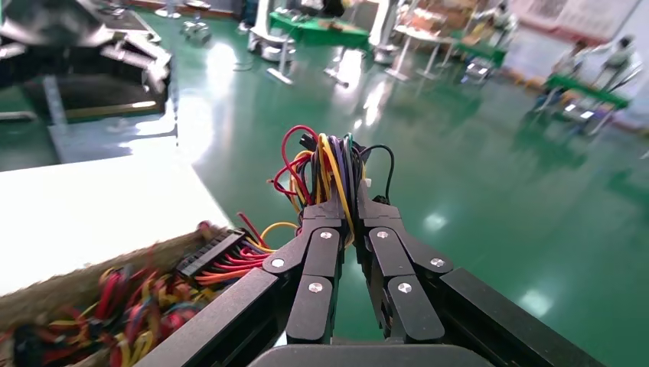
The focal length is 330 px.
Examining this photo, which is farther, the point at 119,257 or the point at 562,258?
the point at 562,258

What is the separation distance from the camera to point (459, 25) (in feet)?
17.079

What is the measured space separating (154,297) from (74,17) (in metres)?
0.299

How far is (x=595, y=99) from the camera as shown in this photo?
3.734 meters

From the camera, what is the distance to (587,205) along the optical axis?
98.96 inches

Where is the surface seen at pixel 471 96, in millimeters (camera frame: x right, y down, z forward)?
(1844, -1158, 4246)

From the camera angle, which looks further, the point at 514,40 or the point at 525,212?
the point at 514,40

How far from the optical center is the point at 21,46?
0.272 metres

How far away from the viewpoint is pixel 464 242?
6.407 feet

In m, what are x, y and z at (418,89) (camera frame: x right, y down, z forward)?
(1.131, -1.214, 4.117)

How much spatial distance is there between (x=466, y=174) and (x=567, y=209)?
74.4 cm

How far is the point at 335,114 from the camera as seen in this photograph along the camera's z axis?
120.95 inches

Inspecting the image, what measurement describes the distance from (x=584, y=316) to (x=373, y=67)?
370.6 cm

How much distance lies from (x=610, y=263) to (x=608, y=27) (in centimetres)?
353.3

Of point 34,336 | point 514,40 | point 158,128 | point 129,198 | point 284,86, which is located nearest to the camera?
point 34,336

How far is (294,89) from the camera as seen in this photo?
132.45 inches

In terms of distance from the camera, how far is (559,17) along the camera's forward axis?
4363 mm

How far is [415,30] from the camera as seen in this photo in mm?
5000

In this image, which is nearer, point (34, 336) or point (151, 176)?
point (34, 336)

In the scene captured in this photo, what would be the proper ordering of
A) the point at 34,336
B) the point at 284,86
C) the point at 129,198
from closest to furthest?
1. the point at 34,336
2. the point at 129,198
3. the point at 284,86

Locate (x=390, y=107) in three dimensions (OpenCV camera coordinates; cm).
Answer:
(65.7, -82.1, 342.8)

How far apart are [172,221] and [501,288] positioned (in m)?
1.631

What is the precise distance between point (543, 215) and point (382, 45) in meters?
3.867
